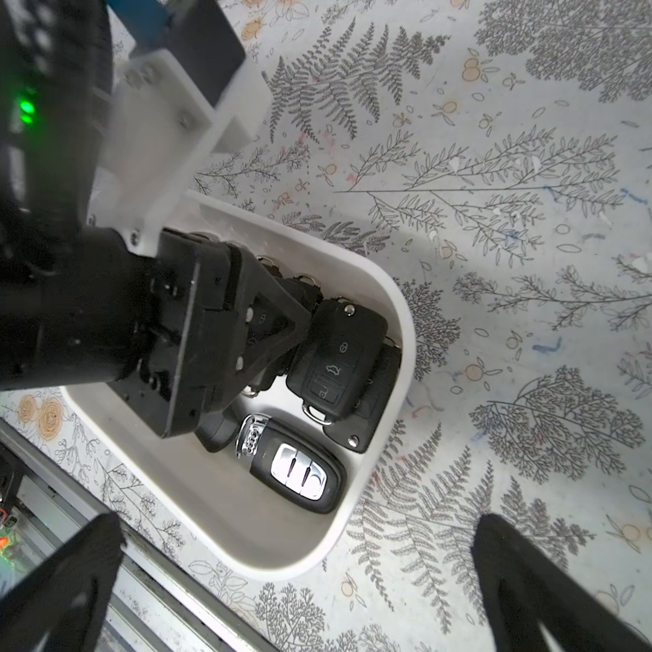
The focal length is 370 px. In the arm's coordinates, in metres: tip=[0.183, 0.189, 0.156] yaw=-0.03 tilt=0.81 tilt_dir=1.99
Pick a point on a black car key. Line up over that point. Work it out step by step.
Black car key: at (288, 463)
Where the gripper would land: (396, 474)
Error right in the picture ≈ -0.064 m
Error up in the picture ≈ 0.004 m
Picture right, in the arm's axes = (cos(yaw), sin(yaw)) = (cos(-0.03), sin(-0.03)) = (1.000, -0.030)
Picture up, in the arm's axes = (-sin(yaw), cos(yaw)) = (0.030, 1.000)
Move = error right * picture right + error up * picture up = -0.064 * (1.000, -0.030) + 0.004 * (0.030, 1.000) = (-0.064, 0.006) m
Target = tip + move = (0.183, 0.189) + (-0.064, 0.006) = (0.119, 0.195) m
Distance to move = sqrt((-0.064)^2 + 0.006^2) = 0.064 m
Lined up to begin with (within 0.02 m)? 0.064 >= 0.02, so no
